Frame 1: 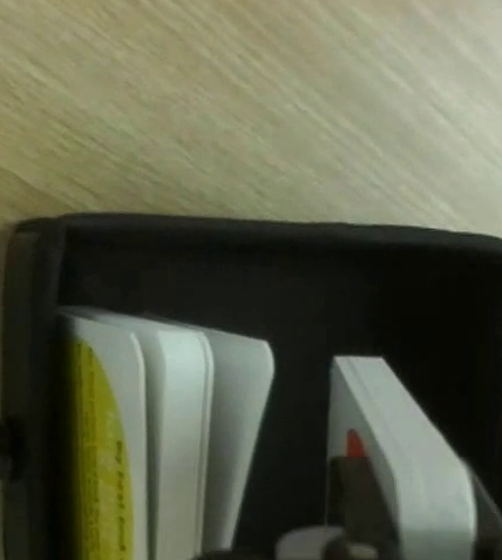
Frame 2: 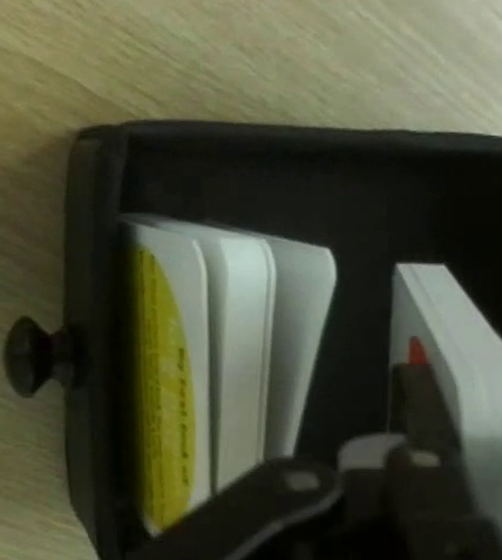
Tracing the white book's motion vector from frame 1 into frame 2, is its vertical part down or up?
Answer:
up
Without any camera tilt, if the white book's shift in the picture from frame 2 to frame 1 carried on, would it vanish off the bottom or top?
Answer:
bottom
